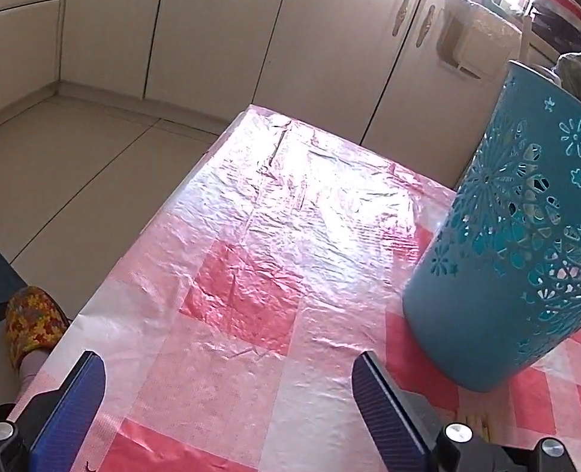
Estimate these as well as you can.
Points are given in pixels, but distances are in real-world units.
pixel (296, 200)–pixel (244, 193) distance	4.0 cm
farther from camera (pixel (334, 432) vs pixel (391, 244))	Pixel (391, 244)
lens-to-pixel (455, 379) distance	18.8 cm
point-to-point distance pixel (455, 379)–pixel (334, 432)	9.0 cm
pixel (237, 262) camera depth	19.3 cm
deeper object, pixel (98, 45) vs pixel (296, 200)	Pixel (98, 45)
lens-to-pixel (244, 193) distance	23.9 cm
